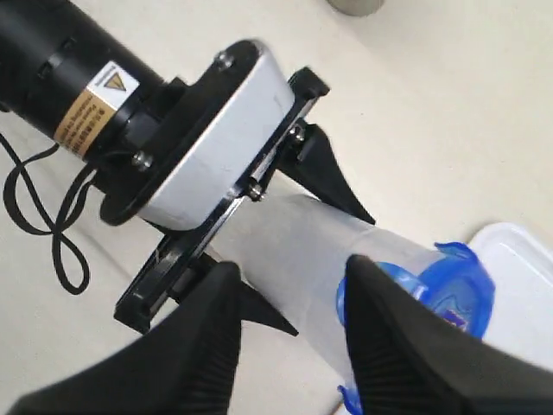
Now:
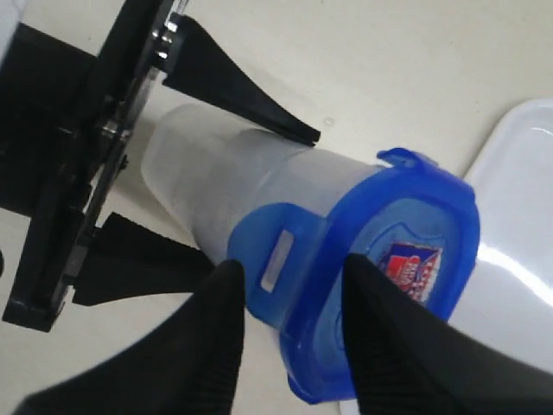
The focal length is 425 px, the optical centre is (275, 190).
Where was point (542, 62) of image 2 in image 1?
[510, 196]
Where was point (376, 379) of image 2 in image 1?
on the gripper
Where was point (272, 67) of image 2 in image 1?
hidden
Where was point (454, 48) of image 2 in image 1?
[451, 172]
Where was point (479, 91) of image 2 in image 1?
[465, 207]
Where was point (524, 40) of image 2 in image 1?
[500, 177]
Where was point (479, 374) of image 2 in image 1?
on the gripper
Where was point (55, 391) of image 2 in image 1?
on the gripper
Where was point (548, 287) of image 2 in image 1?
hidden
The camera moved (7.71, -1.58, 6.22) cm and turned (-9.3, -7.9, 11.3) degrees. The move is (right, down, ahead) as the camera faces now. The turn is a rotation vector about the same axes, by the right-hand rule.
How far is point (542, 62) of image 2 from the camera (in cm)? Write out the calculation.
Match in image 1: (510, 196)
Lens distortion: small
With the camera's turn undone = (510, 196) rotated by (9.3, 7.9, -11.3) degrees = (588, 66)
Disparity in x = 588 - 542 = 46 px
Pixels from centre = 588 - 275 = 313 px
Depth = (focal length * move right - pixels from centre * move ahead) / disparity = (425 * 7.71 - 313 * 6.22) / 46 = (3276.75 - 1946.86) / 46 = 1329.89 / 46 = 28.9 cm
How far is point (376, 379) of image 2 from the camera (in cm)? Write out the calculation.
Match in image 1: it moves with the camera, so can't triangulate
Estimated depth: about 8.5 cm
